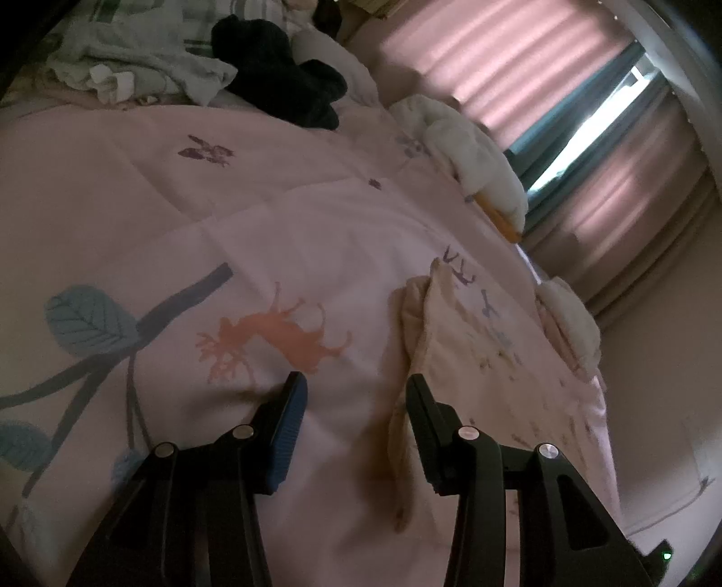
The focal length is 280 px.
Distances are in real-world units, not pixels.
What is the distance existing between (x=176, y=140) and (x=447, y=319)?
267 millimetres

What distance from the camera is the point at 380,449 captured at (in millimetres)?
117

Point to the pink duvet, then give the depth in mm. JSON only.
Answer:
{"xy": [271, 217], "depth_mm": 173}

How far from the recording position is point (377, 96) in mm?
813

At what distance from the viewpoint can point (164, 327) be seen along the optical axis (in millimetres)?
86

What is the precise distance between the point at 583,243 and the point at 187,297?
1.57 m

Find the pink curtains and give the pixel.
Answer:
(519, 59)

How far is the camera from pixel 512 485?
2.40 inches

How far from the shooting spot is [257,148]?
22.2 cm

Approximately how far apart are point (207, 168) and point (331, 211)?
118mm

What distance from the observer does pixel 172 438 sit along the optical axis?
0.07m

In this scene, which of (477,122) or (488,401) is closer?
(488,401)

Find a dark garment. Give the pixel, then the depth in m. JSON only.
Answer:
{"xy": [280, 77], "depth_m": 0.319}

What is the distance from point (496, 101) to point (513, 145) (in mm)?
241

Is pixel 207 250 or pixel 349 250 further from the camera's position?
pixel 349 250

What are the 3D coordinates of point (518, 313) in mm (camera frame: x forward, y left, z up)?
(492, -317, -21)

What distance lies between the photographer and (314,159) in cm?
30.3

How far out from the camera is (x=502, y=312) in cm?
43.1

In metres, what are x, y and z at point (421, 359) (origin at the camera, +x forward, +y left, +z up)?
(0.172, -0.039, -0.037)

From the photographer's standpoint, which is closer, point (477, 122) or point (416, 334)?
point (416, 334)

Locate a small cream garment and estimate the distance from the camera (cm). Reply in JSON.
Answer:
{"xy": [451, 325], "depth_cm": 22.2}
